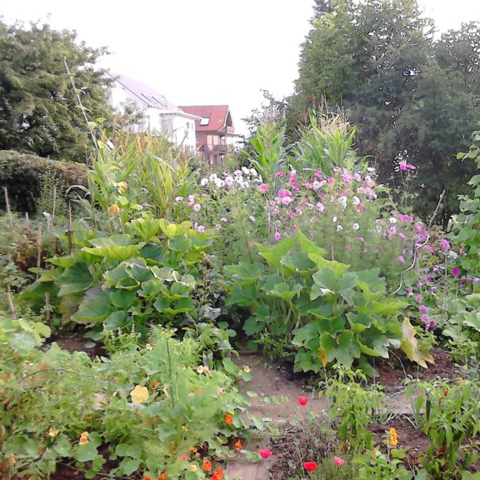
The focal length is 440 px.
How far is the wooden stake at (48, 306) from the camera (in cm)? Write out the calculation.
Edges: (47, 292), (48, 324)
True size ~ 20.6 cm
Size in the image = sqrt((48 - 47)**2 + (324 - 292)**2) = 32 px
Depth = focal length * true size / size in the image = 440 * 20.6 / 32 = 283.2 cm
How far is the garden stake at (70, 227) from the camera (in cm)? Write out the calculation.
Edges: (68, 205), (70, 254)
True size ~ 33.3 cm
Size in the image = sqrt((70 - 68)**2 + (254 - 205)**2) = 49 px
Depth = focal length * true size / size in the image = 440 * 33.3 / 49 = 299.0 cm
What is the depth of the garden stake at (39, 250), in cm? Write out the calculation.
Edges: (39, 226), (39, 269)
True size ~ 29.5 cm
Size in the image = 269 - 226 = 43 px
Depth = focal length * true size / size in the image = 440 * 29.5 / 43 = 301.9 cm
